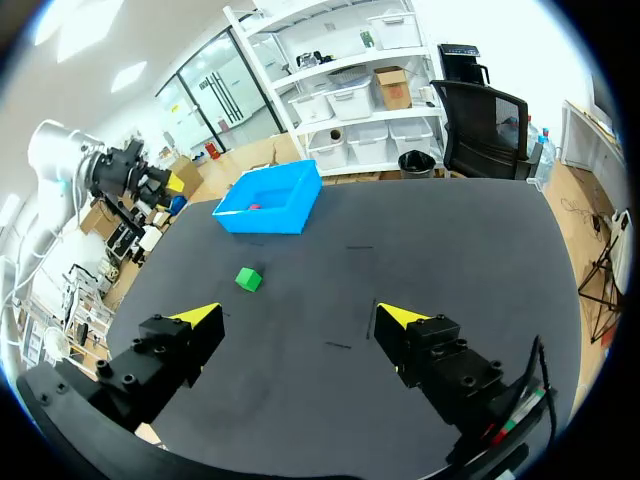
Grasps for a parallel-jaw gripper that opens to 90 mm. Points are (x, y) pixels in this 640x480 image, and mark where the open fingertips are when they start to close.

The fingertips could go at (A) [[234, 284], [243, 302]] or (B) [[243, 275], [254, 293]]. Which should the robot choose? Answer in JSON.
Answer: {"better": "B", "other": "slips"}

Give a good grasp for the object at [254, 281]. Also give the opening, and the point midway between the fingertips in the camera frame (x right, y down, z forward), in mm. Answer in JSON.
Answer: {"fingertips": [[233, 287], [270, 278]], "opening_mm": 82, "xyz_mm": [-103, 90, 368]}

